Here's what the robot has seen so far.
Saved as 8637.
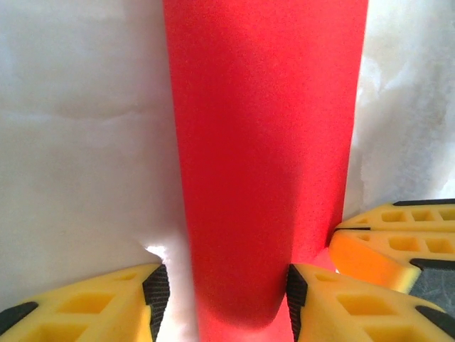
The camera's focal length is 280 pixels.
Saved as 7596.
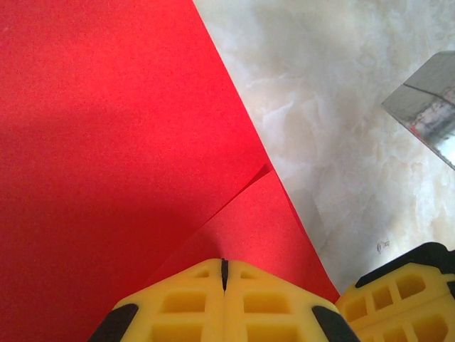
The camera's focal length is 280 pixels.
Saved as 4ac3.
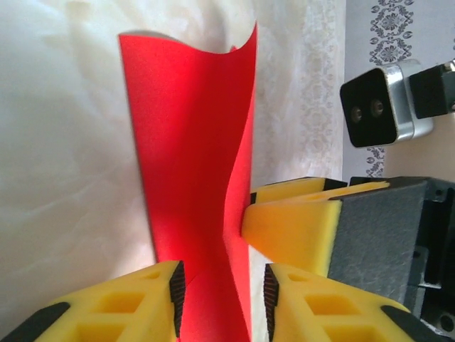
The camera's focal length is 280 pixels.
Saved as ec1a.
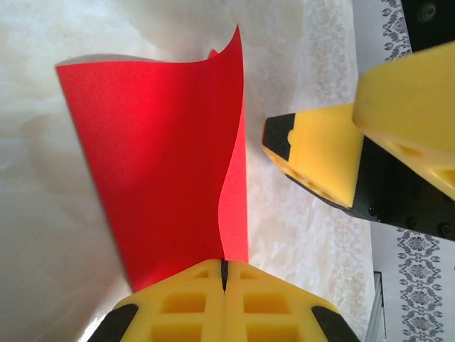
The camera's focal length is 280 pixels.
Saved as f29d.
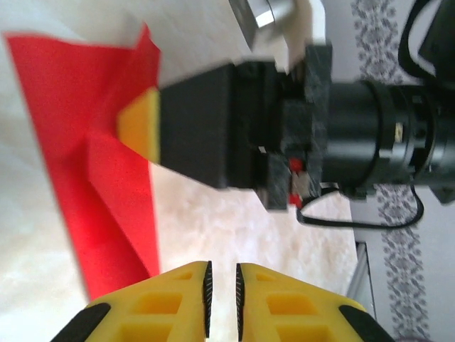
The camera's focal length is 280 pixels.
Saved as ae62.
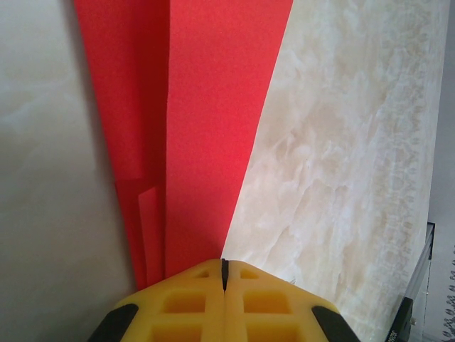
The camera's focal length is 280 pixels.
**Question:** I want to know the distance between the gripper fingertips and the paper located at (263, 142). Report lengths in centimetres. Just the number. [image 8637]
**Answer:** 4.6

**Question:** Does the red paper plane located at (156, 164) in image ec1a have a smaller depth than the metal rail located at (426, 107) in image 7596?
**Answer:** No

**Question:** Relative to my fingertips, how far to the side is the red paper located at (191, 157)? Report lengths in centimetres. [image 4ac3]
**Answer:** 1.4 to the left

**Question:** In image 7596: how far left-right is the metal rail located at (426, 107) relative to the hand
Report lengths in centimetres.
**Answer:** 4.8 to the right

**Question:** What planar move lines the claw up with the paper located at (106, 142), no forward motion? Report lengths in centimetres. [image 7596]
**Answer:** 3.4 to the left and 4.5 up

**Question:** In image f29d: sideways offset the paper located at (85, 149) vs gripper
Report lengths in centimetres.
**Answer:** 7.1 to the left

